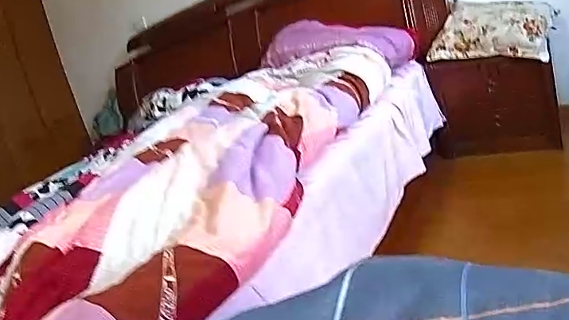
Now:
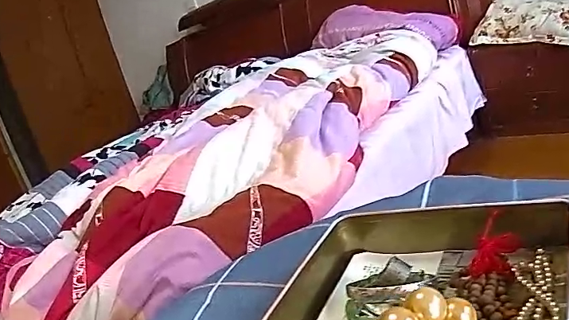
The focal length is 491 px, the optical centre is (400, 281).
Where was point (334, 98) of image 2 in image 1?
[270, 131]
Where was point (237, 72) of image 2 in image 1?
[183, 96]
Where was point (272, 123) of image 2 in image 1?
[199, 164]
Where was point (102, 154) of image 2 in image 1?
[44, 188]
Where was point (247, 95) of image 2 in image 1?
[185, 125]
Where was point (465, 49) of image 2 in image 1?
[422, 65]
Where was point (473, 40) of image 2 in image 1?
[431, 55]
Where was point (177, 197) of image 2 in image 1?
[94, 256]
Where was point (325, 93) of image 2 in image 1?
[260, 126]
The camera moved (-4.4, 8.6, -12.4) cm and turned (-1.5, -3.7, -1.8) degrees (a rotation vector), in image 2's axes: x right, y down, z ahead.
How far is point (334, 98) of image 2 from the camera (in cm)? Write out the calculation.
Same point in image 1: (270, 131)
Lens distortion: too large to triangulate
Estimated depth ~ 112.6 cm
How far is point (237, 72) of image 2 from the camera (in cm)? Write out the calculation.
Same point in image 1: (183, 96)
Lens distortion: too large to triangulate
Estimated depth ~ 215.2 cm
